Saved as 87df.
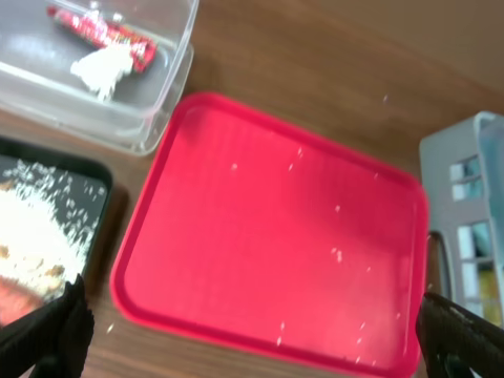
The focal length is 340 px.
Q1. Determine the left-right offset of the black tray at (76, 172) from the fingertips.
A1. Left 207 millimetres

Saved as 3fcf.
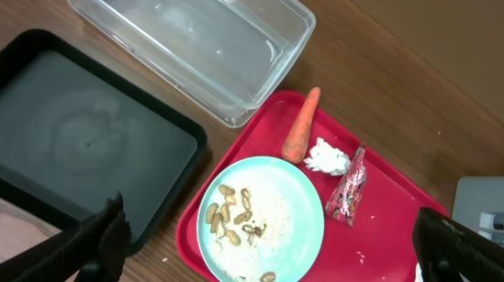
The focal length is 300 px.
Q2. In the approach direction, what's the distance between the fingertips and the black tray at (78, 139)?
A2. 265 millimetres

